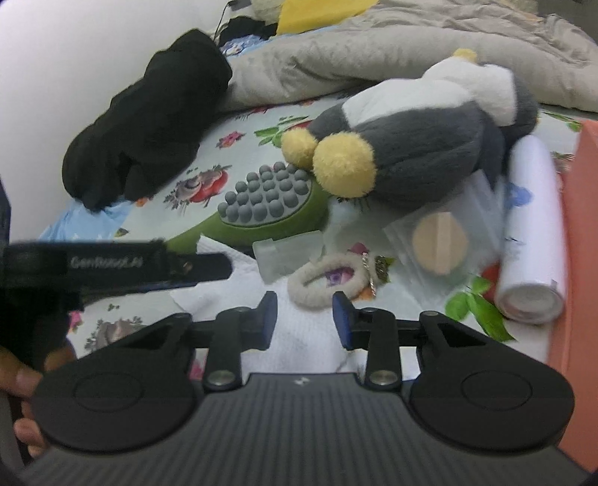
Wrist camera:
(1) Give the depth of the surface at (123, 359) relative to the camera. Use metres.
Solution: Approx. 0.054m
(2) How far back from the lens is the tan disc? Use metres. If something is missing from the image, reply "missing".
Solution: Approx. 0.203m
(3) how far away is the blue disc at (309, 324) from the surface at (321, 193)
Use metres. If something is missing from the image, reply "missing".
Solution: missing
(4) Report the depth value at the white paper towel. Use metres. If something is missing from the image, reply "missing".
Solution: Approx. 0.211m
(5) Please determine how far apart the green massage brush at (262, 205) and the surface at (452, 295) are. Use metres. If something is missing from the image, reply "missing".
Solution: Approx. 0.189m
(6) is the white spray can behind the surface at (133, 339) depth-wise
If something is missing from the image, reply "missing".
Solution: Yes
